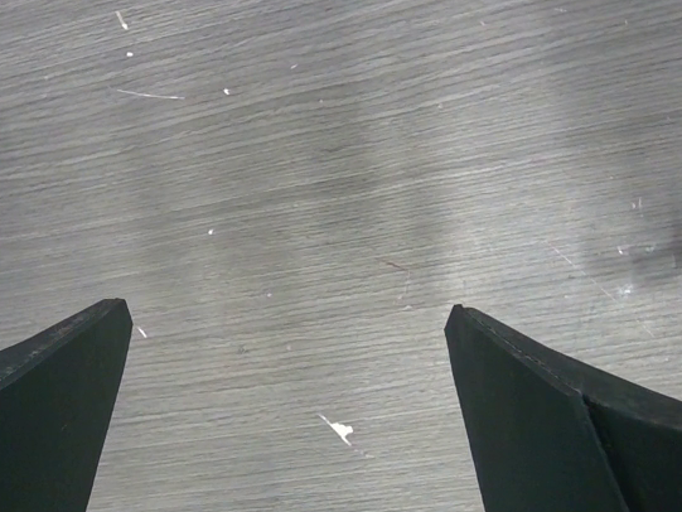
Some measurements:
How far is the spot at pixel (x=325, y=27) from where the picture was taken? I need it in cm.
26.9 centimeters or so.
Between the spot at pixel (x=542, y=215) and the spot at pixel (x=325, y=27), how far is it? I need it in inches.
Around 5.6 inches, point to point.
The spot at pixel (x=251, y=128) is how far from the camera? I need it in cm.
I'd estimate 27.7 centimeters.
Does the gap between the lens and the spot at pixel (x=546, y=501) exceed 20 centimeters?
No.
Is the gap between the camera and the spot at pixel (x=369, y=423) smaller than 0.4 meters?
Yes.
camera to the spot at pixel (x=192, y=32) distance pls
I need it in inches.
10.7 inches.
